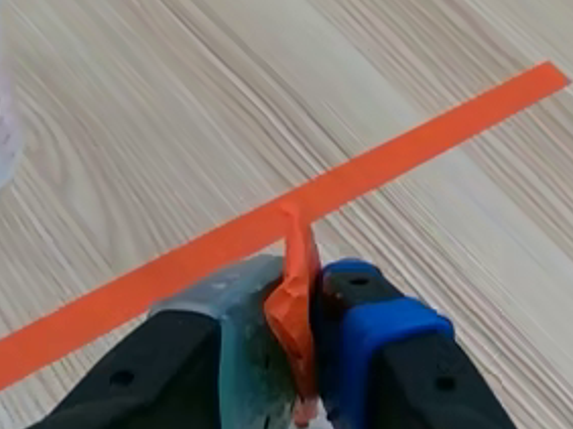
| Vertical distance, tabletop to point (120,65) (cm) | 0 |
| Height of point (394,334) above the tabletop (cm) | 21 |
